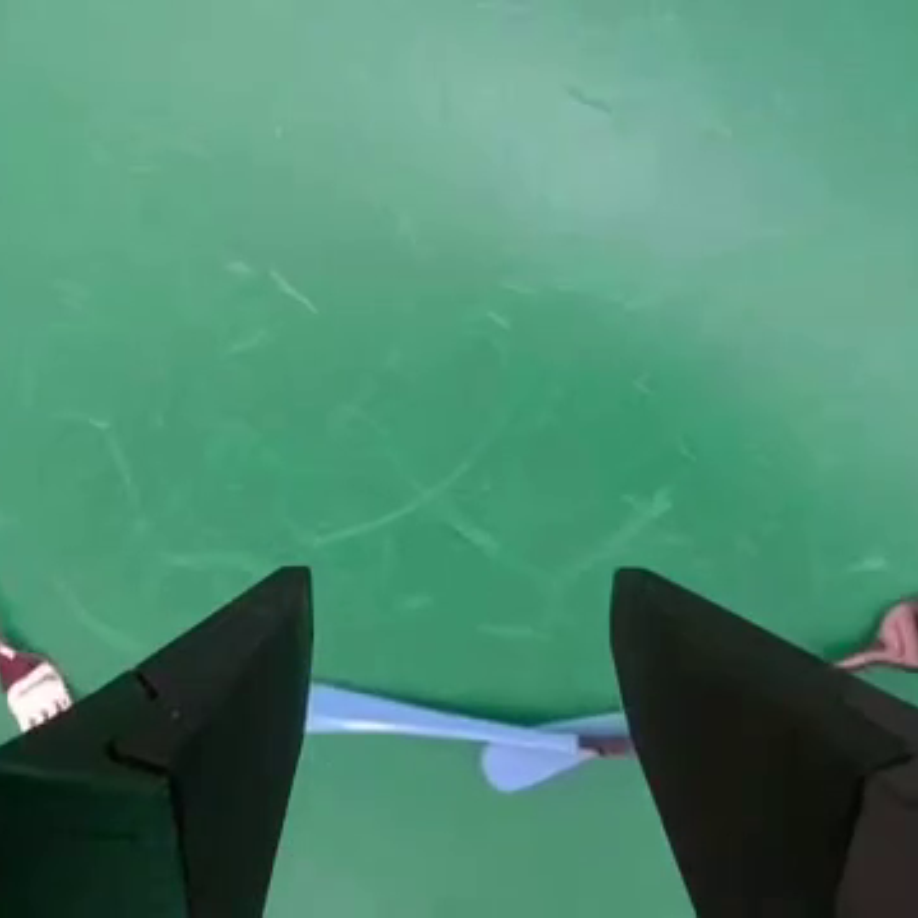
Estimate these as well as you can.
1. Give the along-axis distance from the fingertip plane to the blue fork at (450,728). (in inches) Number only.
5.0
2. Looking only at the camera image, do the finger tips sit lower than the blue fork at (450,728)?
no
